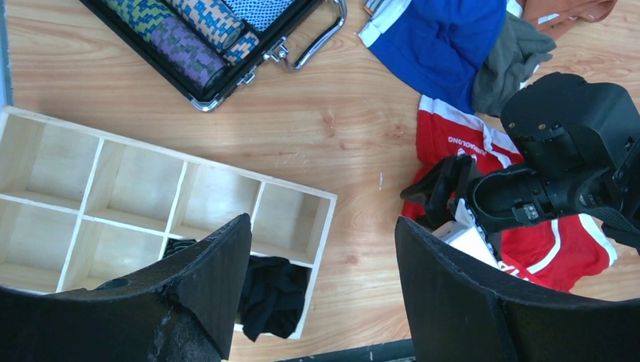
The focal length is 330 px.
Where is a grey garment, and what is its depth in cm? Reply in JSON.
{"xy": [523, 47], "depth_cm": 39.7}
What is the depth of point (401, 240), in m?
0.135
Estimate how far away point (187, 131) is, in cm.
36.1
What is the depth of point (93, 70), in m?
0.338
